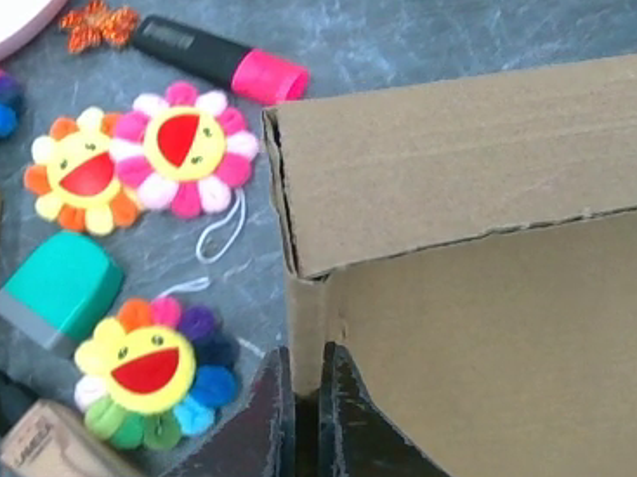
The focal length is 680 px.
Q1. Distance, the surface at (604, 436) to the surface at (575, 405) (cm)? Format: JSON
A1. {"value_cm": 1.8}

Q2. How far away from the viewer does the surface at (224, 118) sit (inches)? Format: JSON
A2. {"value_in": 13.8}

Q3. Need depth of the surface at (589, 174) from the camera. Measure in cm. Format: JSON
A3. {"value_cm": 11.2}

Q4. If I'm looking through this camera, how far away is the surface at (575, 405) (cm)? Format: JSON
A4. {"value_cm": 20.3}

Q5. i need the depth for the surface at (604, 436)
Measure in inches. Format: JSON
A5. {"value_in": 8.2}

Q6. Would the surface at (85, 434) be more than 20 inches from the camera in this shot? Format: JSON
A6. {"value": false}

